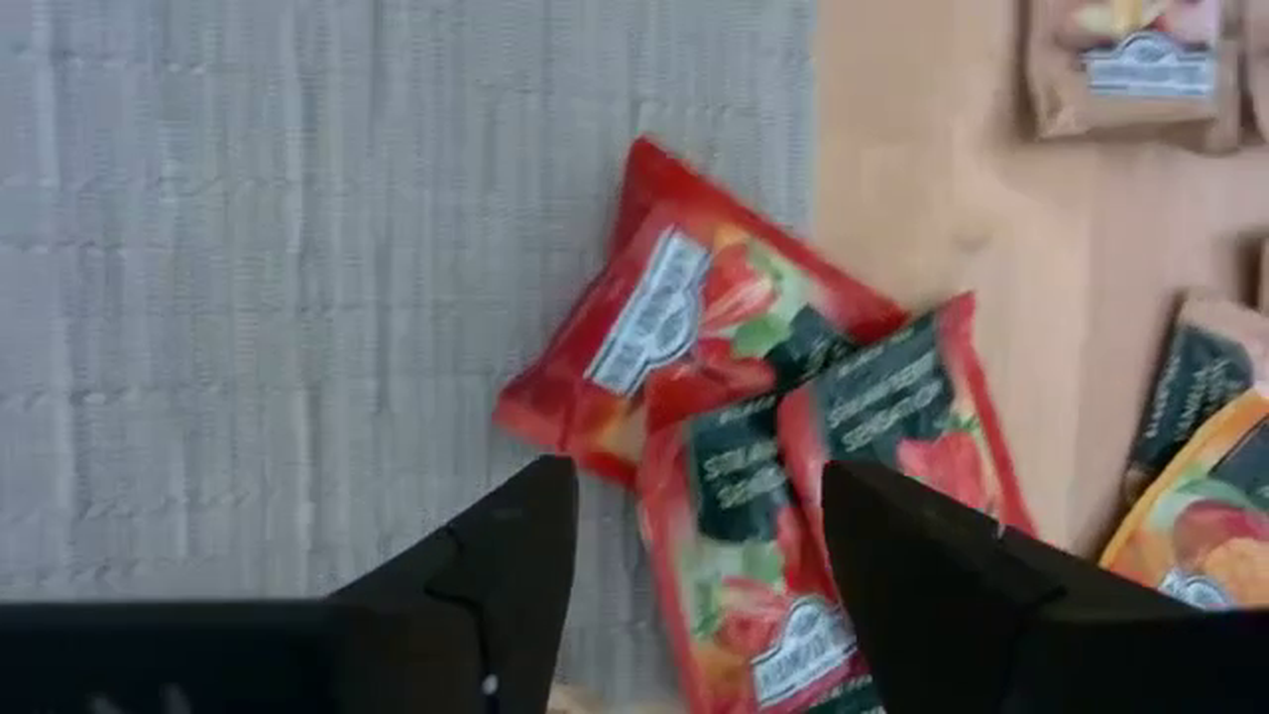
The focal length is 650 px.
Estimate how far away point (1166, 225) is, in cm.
17.8
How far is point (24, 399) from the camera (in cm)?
10.5
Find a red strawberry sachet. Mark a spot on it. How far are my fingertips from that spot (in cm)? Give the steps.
Where the fingertips would meet: pixel (699, 471), depth ≈ 10.9 cm
Red strawberry sachet: pixel (716, 314), depth ≈ 12.8 cm
Forward = object depth - fingertip depth = 12.8 - 10.9 = 1.9 cm
Right of the fingertips ≈ 0.5 cm
Down from the fingertips ≈ -2.8 cm
Distance = sqrt(forward^2 + right^2 + down^2) = sqrt(1.9^2 + 0.5^2 + (-2.8)^2) = 3.4 cm
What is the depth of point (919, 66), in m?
0.152
